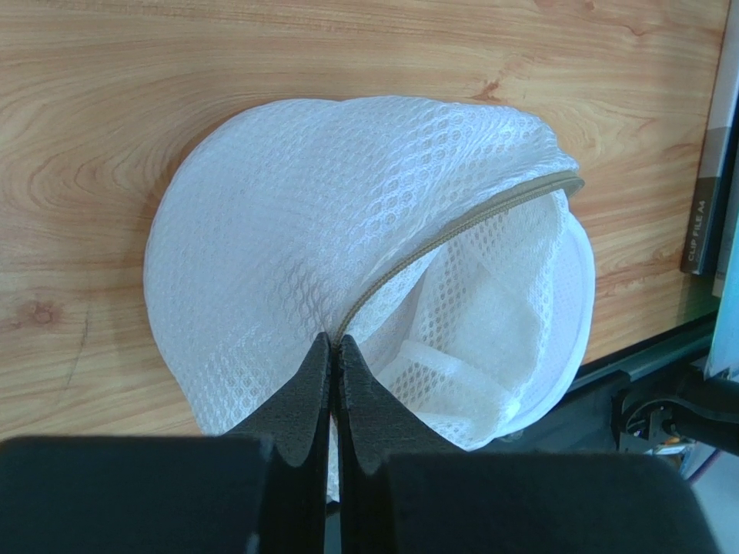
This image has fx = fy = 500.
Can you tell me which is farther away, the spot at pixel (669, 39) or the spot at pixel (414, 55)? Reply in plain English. In terms of distance to the camera, between the spot at pixel (669, 39) and the spot at pixel (414, 55) the larger belongs to the spot at pixel (669, 39).
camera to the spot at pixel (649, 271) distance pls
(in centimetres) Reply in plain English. From the lens, the spot at pixel (649, 271) is about 44.0 centimetres away.
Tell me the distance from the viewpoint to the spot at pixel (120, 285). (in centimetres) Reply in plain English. In this image, the depth of the spot at pixel (120, 285) is roughly 20.0 centimetres.
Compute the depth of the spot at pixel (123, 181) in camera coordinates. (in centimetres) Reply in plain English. The distance between the camera and the spot at pixel (123, 181) comes out to 19.5 centimetres.
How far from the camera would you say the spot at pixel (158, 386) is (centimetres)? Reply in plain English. From where the picture was taken, the spot at pixel (158, 386) is about 21.6 centimetres away.
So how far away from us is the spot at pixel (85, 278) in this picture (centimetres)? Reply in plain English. The range from the camera to the spot at pixel (85, 278) is 19.3 centimetres.
